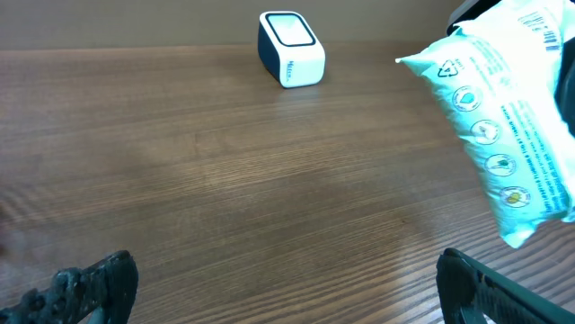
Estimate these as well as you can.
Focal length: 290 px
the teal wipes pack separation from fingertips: 12.3 cm
